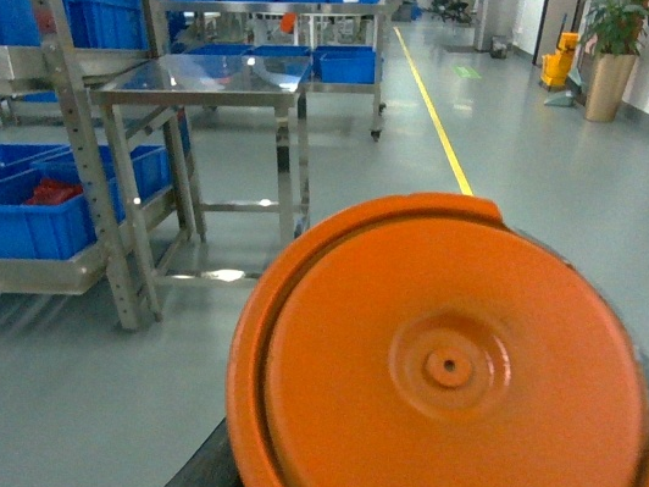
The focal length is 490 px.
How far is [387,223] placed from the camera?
0.070 m

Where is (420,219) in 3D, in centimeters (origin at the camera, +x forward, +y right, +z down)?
(7.0, 1.4, -0.3)

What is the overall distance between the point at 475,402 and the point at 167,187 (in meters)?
2.179

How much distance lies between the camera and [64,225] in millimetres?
1354

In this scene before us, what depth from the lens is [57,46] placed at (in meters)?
1.200

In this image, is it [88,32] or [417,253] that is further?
[88,32]

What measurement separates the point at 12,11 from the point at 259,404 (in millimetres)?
1511

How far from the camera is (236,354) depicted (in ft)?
0.239

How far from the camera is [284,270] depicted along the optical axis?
70mm

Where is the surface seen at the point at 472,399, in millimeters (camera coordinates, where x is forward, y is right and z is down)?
(70, 22, 23)

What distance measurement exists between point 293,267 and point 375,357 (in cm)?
1.8

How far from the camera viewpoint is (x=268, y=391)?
69 millimetres

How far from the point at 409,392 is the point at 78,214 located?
1.524m

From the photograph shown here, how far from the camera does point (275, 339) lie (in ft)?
0.229

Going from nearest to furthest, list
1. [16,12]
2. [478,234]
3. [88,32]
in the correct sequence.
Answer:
1. [478,234]
2. [16,12]
3. [88,32]

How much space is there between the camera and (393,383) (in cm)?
7.1

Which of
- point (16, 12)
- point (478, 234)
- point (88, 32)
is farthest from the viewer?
point (88, 32)

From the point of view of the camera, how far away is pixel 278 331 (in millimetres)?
70

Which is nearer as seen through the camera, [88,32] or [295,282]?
[295,282]

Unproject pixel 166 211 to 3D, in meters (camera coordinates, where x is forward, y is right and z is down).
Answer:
(2.037, -0.646, -0.130)

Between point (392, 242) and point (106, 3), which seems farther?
point (106, 3)

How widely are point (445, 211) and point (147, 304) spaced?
1842 mm

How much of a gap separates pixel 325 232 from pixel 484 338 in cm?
2.8
